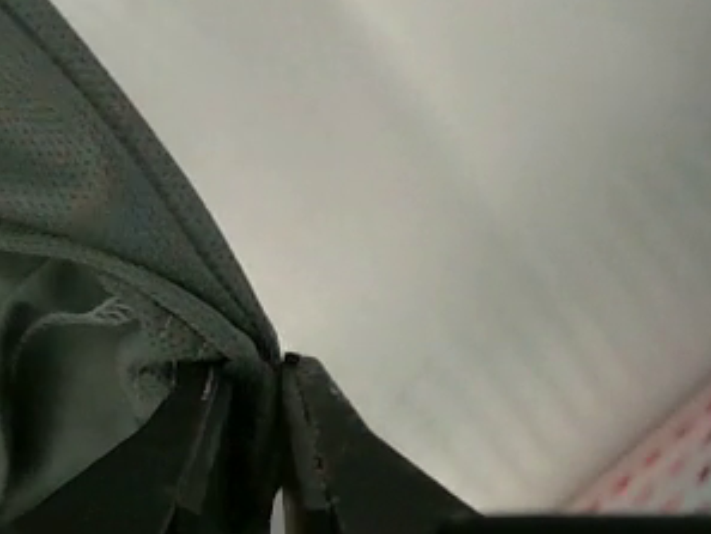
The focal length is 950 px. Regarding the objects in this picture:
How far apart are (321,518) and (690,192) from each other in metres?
0.207

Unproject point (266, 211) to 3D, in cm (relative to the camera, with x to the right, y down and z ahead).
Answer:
(-2.2, -1.4, 23.1)

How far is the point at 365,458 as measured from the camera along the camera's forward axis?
98 mm

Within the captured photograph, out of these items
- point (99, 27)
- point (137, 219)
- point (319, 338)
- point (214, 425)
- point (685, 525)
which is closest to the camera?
point (685, 525)

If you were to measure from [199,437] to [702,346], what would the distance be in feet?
0.652

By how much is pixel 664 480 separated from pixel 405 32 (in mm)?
120

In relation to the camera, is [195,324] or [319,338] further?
[319,338]

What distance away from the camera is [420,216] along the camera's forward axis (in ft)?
0.794

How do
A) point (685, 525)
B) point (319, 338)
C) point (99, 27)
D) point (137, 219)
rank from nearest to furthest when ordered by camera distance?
1. point (685, 525)
2. point (137, 219)
3. point (99, 27)
4. point (319, 338)

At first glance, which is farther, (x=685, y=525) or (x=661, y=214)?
(x=661, y=214)

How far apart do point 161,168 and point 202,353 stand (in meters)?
0.027

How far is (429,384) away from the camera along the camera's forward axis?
24.8 cm

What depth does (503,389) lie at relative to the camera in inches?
10.01

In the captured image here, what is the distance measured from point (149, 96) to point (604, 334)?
135 millimetres

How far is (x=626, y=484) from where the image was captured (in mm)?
234

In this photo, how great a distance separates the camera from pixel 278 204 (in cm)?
23.1

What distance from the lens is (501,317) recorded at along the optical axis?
0.252 meters

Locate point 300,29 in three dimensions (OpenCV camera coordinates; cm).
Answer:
(-1.4, -5.8, 22.8)

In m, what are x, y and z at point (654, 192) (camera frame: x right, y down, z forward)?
(0.079, -0.020, 0.260)

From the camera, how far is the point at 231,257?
0.451 ft

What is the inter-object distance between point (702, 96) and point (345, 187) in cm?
10.1

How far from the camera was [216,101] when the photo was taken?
0.224 meters

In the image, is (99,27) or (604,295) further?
(604,295)
